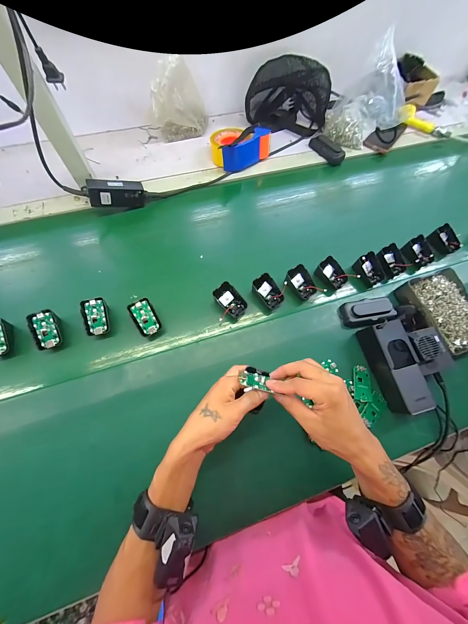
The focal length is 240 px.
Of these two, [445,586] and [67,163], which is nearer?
[445,586]

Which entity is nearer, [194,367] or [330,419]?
[330,419]

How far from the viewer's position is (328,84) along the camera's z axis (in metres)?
0.648

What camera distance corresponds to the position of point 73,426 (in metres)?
0.385

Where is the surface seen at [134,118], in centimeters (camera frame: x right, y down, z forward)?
(-29.6, -57.6, 70.9)

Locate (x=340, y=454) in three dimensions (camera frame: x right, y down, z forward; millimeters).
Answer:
(124, 166, 278)

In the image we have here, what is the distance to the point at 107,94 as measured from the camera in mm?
649

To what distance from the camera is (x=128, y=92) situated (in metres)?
0.659

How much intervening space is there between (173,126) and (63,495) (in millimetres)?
874

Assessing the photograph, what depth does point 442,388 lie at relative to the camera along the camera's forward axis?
438 millimetres

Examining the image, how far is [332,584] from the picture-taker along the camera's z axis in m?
0.223

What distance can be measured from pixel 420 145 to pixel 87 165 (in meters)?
0.966

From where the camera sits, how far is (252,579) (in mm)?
247

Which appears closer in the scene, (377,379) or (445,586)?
(445,586)

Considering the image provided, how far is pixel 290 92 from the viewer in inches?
29.38

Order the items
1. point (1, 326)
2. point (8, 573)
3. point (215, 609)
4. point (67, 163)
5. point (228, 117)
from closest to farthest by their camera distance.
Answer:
point (215, 609)
point (8, 573)
point (1, 326)
point (67, 163)
point (228, 117)

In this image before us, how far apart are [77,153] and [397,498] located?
0.771m

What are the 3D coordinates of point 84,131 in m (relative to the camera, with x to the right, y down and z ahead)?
(-0.429, -0.517, 0.684)

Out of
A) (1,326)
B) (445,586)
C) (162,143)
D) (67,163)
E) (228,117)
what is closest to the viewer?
(445,586)

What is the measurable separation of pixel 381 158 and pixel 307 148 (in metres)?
0.245

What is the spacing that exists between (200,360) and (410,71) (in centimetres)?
114.0

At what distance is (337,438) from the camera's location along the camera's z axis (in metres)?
0.272

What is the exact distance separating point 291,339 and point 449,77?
1.291m
